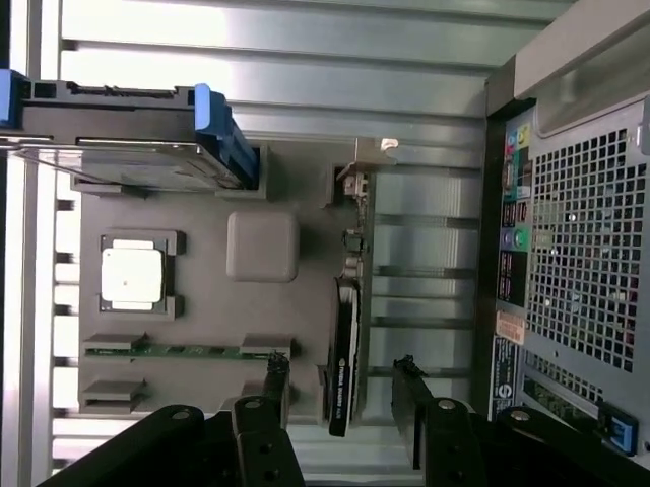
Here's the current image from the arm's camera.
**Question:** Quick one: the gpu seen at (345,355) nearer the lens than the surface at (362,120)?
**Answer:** Yes

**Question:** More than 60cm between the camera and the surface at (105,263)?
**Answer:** No

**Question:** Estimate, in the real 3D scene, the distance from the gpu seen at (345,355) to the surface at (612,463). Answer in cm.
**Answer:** 15.9cm

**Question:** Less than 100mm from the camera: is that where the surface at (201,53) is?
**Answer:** No

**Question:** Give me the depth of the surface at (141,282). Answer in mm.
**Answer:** 282mm

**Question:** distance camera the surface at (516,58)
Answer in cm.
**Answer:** 25.4cm

